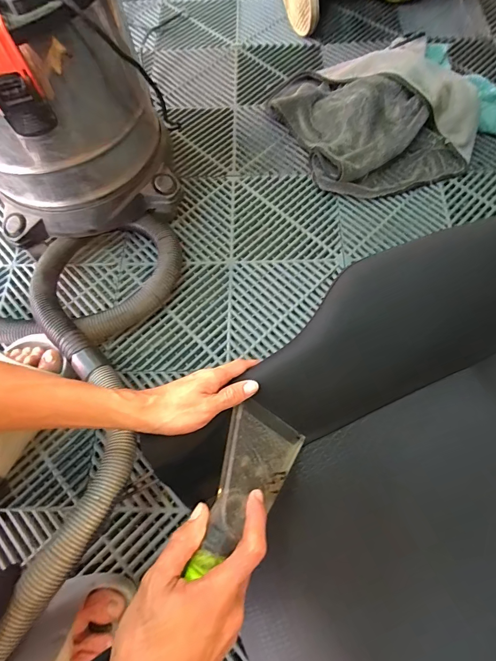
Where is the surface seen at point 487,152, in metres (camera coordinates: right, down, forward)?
(0.466, -0.346, 0.688)

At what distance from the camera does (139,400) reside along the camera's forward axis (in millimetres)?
356

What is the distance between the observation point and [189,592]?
262 millimetres

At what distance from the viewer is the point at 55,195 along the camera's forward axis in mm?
542

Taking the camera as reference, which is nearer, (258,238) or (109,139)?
(109,139)

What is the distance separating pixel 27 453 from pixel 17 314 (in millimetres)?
242

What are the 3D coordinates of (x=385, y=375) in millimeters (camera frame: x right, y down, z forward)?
(164, 53, 422)

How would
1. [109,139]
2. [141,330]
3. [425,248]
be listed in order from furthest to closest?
[141,330] → [109,139] → [425,248]

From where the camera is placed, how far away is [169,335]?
589 mm

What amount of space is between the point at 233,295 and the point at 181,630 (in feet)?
1.488

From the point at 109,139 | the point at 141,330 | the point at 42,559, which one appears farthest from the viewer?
the point at 141,330

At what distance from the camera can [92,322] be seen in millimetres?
559

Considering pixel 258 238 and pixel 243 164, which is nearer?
pixel 258 238

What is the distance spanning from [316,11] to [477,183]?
53.6cm

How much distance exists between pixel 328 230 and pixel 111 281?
1.321 ft

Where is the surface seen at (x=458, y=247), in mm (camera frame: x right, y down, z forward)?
(250, -99, 420)

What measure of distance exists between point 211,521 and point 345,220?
551mm

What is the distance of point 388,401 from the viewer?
41.9 centimetres

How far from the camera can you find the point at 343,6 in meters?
0.846

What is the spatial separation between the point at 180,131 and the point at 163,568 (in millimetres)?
768

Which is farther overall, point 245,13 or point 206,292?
point 245,13

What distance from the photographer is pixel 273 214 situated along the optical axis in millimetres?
668

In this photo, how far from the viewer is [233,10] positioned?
875 millimetres
